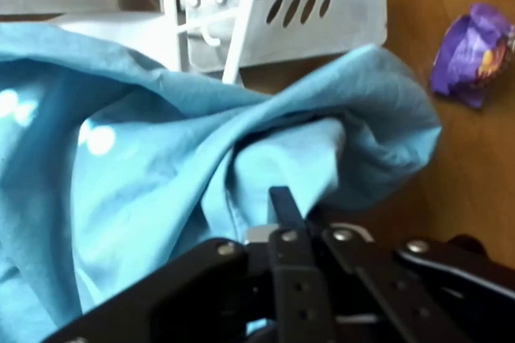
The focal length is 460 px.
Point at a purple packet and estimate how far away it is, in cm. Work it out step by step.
Position in the image: (478, 43)
Edge pixels: (443, 39), (503, 69)
Size in the image = √((503 − 443)² + (69 − 39)²) = 67 px
Actual size ≈ 4.2 cm
Depth = focal length × actual size / size in the image = 460 × 4.2 / 67 = 28.8 cm
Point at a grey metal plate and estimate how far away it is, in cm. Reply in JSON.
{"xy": [321, 2], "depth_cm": 25.9}
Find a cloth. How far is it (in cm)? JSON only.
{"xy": [32, 163], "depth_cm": 23.2}
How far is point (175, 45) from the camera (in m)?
0.274
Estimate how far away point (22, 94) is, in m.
0.226
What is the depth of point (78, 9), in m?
0.266
